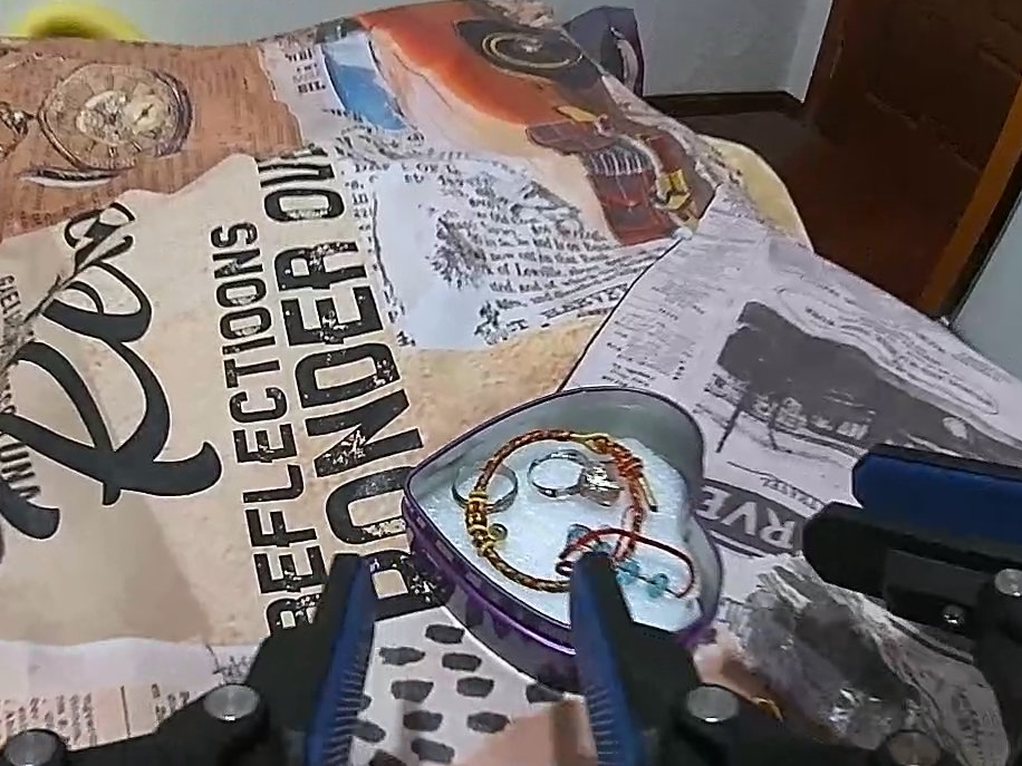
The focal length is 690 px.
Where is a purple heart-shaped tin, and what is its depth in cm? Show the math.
Position in the image: (678, 447)
Endpoints: (440, 591), (703, 482)
Size in the image = √((703 - 440)² + (591 - 482)²) = 285 px
Real size ≈ 8.9 cm
Distance = focal length · real size / size in the image = 690 · 8.9 / 285 = 21.5 cm
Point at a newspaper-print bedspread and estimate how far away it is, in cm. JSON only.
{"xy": [117, 375], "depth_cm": 25.7}
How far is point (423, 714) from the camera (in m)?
0.185
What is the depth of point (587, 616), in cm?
10.4
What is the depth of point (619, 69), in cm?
131.8
